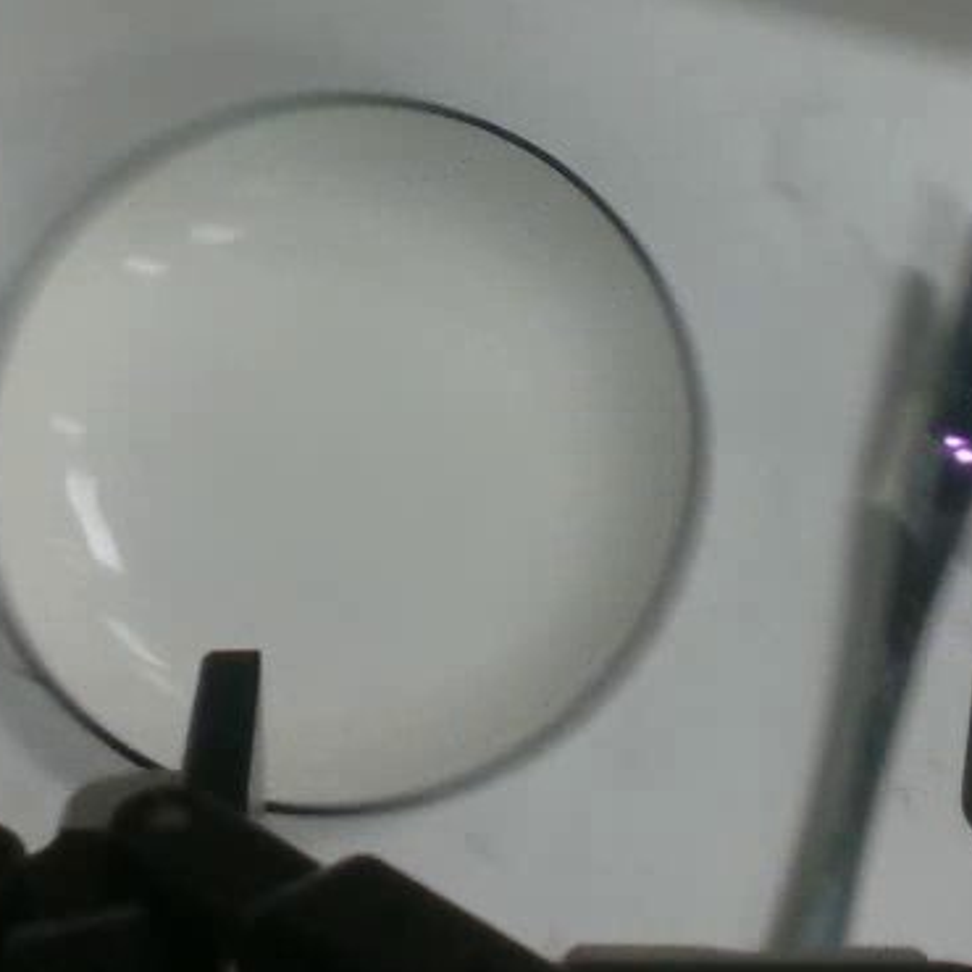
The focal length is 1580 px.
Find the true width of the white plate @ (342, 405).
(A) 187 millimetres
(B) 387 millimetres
(A) 187 millimetres
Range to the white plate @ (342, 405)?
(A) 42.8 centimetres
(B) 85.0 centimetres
(A) 42.8 centimetres
